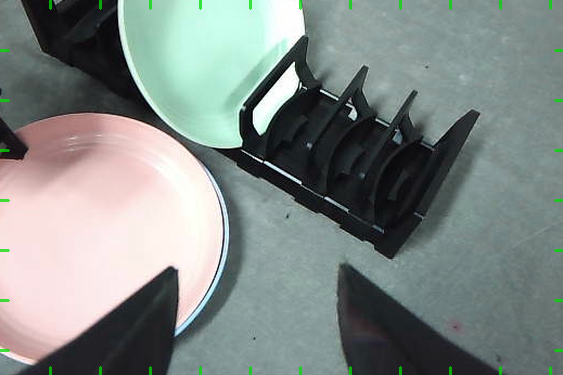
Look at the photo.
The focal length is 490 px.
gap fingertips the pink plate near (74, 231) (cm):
31.7
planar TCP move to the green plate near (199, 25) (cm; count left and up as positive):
+5.1, +3.0
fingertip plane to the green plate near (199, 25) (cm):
34.4
